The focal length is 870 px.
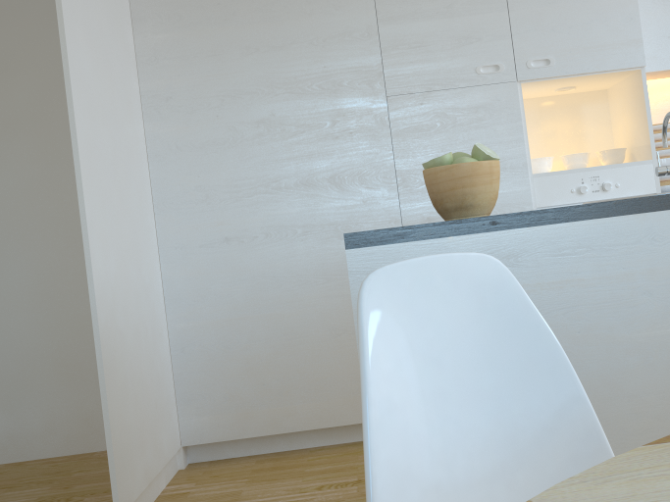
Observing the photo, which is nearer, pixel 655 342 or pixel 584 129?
pixel 655 342

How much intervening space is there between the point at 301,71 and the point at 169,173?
75 centimetres

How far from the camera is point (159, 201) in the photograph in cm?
395

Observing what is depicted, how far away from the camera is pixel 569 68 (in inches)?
153

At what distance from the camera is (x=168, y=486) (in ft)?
12.2

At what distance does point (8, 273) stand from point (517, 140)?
8.77ft

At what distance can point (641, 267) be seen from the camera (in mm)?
2100

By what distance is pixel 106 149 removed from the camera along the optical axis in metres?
3.32

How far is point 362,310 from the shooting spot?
3.86ft

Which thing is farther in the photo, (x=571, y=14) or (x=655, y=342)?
(x=571, y=14)

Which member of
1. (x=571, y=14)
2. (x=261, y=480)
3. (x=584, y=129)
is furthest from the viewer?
(x=584, y=129)

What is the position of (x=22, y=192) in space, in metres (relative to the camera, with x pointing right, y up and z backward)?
(-1.61, 0.30, -4.58)

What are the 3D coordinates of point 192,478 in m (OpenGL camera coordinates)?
(-0.60, -0.96, -3.78)

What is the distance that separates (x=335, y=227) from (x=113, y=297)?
3.66 ft

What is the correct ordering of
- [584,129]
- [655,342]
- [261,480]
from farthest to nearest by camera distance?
[584,129] > [261,480] > [655,342]

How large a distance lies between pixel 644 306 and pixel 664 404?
0.25m

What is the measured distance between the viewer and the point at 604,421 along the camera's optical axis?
6.93 feet

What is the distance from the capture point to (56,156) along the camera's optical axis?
4571 millimetres

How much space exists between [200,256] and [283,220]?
41 cm

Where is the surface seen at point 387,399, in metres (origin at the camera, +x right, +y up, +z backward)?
(0.07, -0.19, -1.15)

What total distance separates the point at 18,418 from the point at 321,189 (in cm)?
204

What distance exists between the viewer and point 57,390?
4597mm
